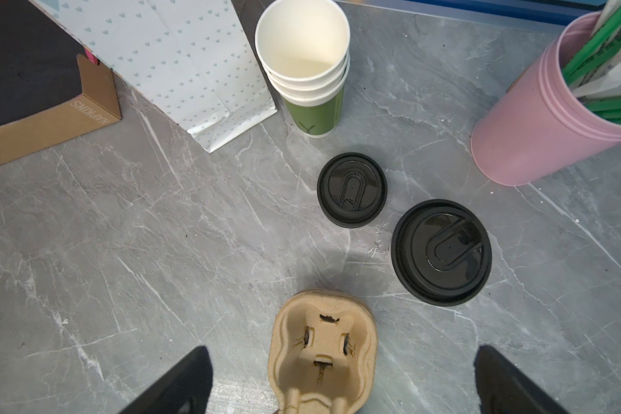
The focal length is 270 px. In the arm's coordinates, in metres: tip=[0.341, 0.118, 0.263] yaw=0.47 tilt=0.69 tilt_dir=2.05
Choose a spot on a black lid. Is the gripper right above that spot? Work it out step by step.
Black lid: pixel (440, 239)
Going straight down, the gripper lands at: (346, 306)
Error right in the picture: about 0.082 m
Error up in the picture: about 0.057 m
Picture right, in the arm's axes = (cos(yaw), sin(yaw)) = (cos(0.47), sin(0.47)) = (0.892, 0.453)
Picture up, in the arm's axes = (-sin(yaw), cos(yaw)) = (-0.453, 0.892)
Move = error right * picture right + error up * picture up = 0.082 * (0.892, 0.453) + 0.057 * (-0.453, 0.892) = (0.047, 0.088) m
New position = tip + move = (0.341, 0.118) + (0.047, 0.088) = (0.388, 0.206) m
Distance to move = sqrt(0.047^2 + 0.088^2) = 0.100 m
Lined up (within 0.02 m)? 0.100 >= 0.02, so no
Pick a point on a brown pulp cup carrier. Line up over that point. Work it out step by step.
Brown pulp cup carrier: pixel (323, 347)
Going straight down, the gripper lands at: (346, 306)
Error right in the picture: about -0.026 m
Error up in the picture: about -0.046 m
Picture right, in the arm's axes = (cos(yaw), sin(yaw)) = (cos(0.47), sin(0.47)) = (0.892, 0.453)
Picture up, in the arm's axes = (-sin(yaw), cos(yaw)) = (-0.453, 0.892)
Move = error right * picture right + error up * picture up = -0.026 * (0.892, 0.453) + (-0.046) * (-0.453, 0.892) = (-0.002, -0.053) m
New position = tip + move = (0.341, 0.118) + (-0.002, -0.053) = (0.339, 0.065) m
Distance to move = sqrt((-0.002)^2 + (-0.053)^2) = 0.053 m
Lined up to begin with (within 0.02 m)? 0.053 >= 0.02, so no
